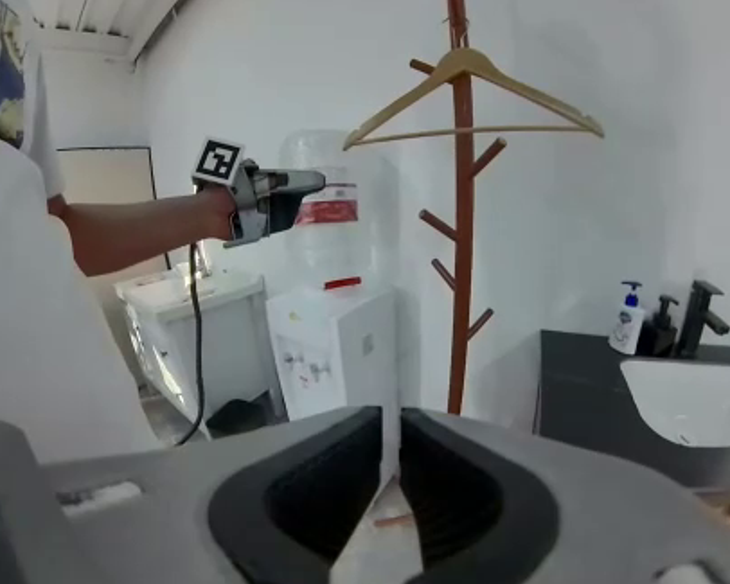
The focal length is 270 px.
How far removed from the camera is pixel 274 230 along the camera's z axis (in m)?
0.44

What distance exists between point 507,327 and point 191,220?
2.541 ft

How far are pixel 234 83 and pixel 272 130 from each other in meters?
0.45

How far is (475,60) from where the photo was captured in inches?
12.78

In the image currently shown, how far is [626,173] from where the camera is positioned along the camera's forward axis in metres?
0.43

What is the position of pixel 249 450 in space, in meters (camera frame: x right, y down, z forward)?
(-0.035, 0.046, 0.072)

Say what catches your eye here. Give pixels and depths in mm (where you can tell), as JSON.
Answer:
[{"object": "hanger", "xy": [471, 99]}, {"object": "rack", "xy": [464, 252], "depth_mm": 455}]

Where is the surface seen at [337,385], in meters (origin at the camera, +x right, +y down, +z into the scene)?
(-0.079, 0.259, 0.740)

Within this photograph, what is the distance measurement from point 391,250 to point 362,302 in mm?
211

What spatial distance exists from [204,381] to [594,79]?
1716 mm

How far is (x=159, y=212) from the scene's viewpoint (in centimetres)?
31.6

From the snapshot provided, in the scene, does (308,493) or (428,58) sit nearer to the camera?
(308,493)

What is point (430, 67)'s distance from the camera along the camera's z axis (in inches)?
14.99

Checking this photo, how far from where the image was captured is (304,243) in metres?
0.75

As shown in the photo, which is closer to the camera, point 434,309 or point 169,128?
point 434,309

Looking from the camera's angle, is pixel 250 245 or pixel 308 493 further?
pixel 250 245

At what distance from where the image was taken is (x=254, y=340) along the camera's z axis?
1.34 metres

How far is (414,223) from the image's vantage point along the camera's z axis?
2.573 ft
